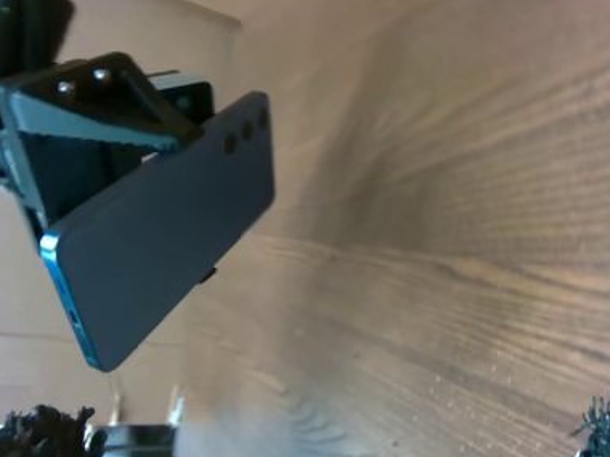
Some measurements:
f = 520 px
Q: the depth at the surface at (366,246)? A rough figure will do. Write numbers in words.
A: Four hundred sixty-two millimetres.
Q: the depth at the surface at (310,113)? A rough figure will do. Write numbers in words.
A: Six hundred twenty-one millimetres.
Q: the depth at the surface at (329,411)? A rough figure will do. Write numbers in words.
A: Four hundred seventy-eight millimetres.
Q: the depth at the surface at (2,231)? A rough figure will do. Write numbers in words.
A: Eight hundred sixty-two millimetres.
Q: the depth at the surface at (511,97)? A rough figure will do. Write numbers in words.
A: Three hundred twenty-eight millimetres.
